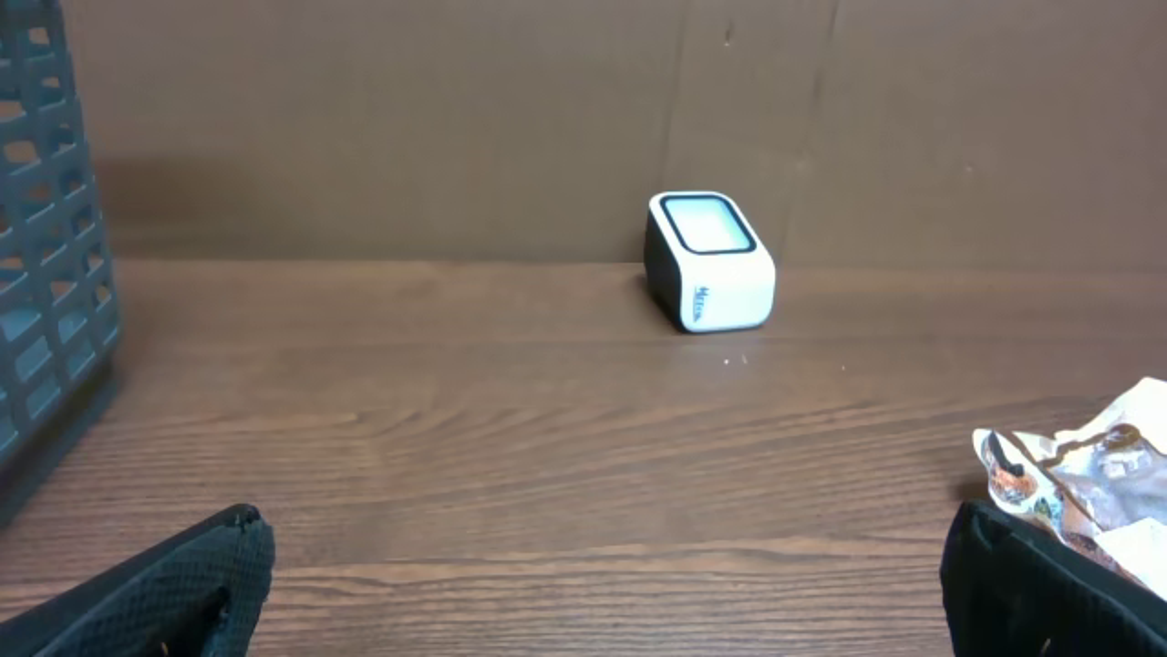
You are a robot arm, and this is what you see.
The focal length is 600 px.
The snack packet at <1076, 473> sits 13.5 inches from the camera.
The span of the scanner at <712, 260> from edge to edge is 4.6 inches.
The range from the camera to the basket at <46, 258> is 12.0 inches.
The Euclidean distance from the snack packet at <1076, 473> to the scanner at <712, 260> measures 10.8 inches.
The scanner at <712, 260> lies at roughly 19.4 inches from the camera.
